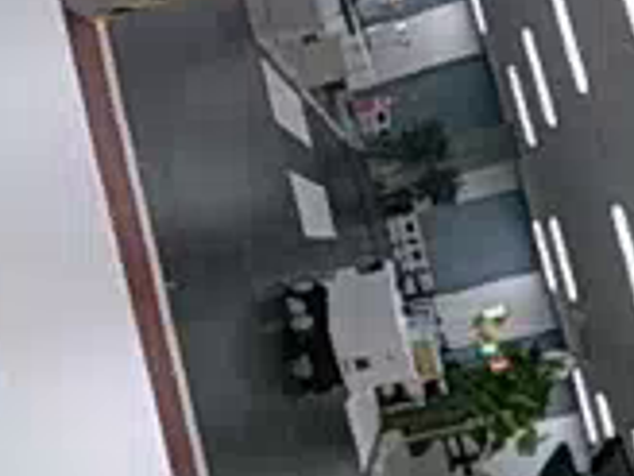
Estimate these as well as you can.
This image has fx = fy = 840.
proximity winner pixel x=179, y=179 vs pixel x=500, y=129 ... Pixel x=179, y=179
distance from camera to pixel x=431, y=168 ... 14.3 metres
depth at pixel x=593, y=261 ... 10.3 metres
pixel x=601, y=454 → pixel x=500, y=129 length ... 8.4 metres
line length pixel x=593, y=261 to pixel x=431, y=168 ... 4.4 metres
depth order pixel x=601, y=454 vs pixel x=400, y=141 - farther ... Pixel x=400, y=141
est. distance pixel x=179, y=179 to pixel x=400, y=141 ... 10.8 metres
